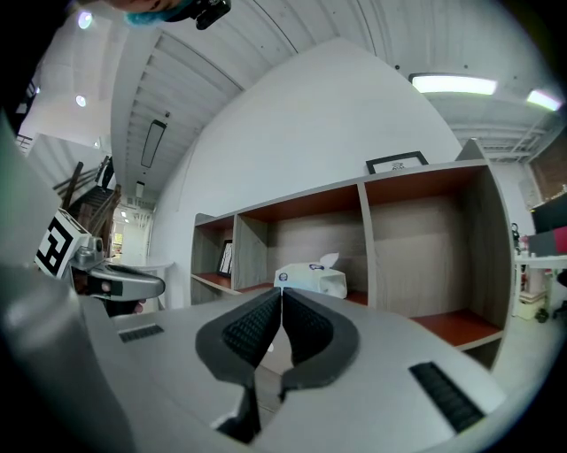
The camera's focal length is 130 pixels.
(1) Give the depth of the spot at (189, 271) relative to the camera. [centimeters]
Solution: 80.2 cm
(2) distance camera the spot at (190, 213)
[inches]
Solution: 37.4 in
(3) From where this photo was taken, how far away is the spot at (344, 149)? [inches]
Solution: 13.9 in
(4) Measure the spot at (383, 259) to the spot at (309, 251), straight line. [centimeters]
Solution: 18.3 cm
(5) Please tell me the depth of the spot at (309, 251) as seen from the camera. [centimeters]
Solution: 35.7 cm
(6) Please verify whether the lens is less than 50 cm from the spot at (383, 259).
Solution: Yep
